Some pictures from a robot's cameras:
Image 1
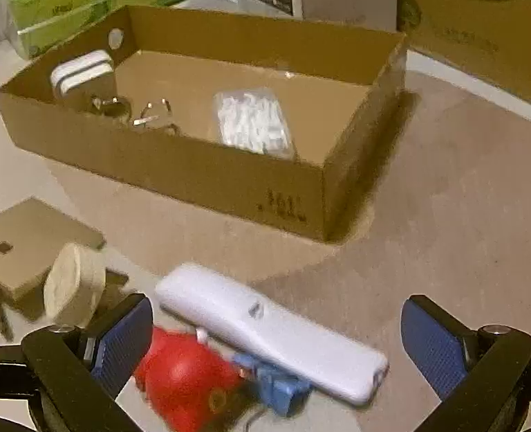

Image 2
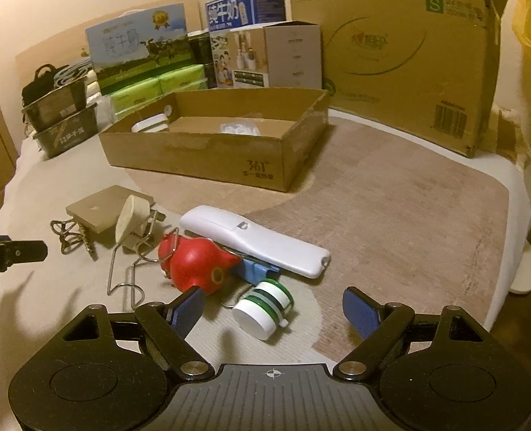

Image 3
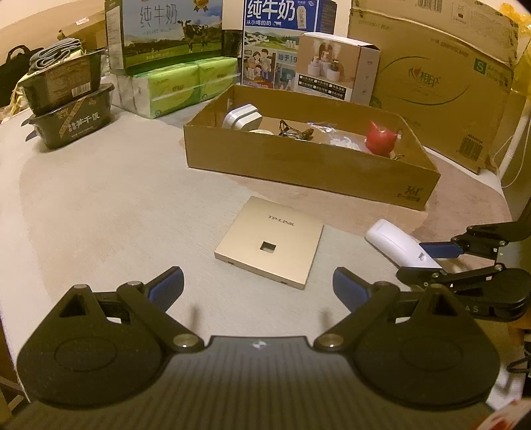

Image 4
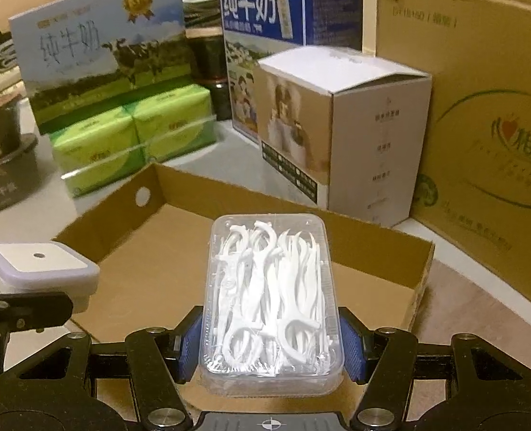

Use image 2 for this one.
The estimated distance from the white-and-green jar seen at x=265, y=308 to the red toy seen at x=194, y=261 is 2.4 inches.
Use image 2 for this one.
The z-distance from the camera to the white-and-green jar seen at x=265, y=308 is 6.4 inches.
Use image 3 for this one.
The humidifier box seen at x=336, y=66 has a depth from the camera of 15.1 inches.
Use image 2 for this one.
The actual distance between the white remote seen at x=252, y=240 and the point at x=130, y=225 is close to 4.6 inches.
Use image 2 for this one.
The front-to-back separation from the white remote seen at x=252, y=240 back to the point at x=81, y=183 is 6.3 inches.
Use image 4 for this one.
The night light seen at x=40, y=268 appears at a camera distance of 6.4 inches.
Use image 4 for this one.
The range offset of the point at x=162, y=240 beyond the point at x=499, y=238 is 3.8 inches.
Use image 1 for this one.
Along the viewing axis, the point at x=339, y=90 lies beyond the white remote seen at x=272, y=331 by 7.9 inches.
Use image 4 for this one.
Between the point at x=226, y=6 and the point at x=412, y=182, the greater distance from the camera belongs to the point at x=226, y=6.
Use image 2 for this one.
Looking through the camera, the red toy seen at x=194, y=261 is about 7.3 inches away.
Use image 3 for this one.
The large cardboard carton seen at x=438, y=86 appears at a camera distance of 14.5 inches.
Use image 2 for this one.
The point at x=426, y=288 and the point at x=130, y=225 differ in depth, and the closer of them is the point at x=426, y=288.
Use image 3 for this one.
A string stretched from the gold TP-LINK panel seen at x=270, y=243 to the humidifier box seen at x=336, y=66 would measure 14.1 inches.
